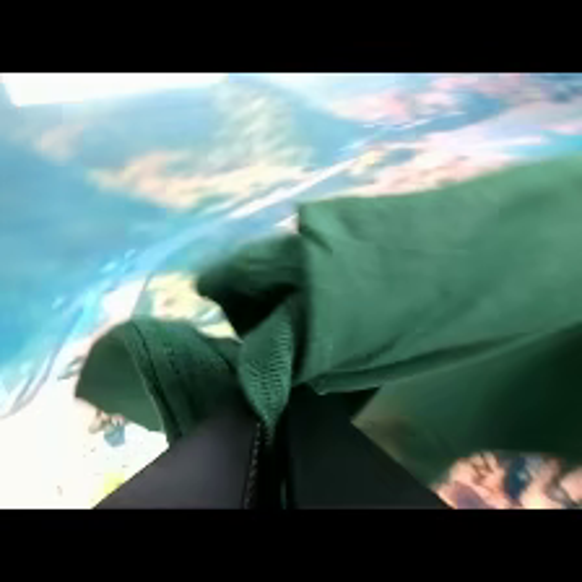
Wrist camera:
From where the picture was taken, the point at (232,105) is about 66.9 centimetres away.
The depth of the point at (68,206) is 56.3 centimetres.
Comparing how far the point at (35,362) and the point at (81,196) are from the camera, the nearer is the point at (35,362).
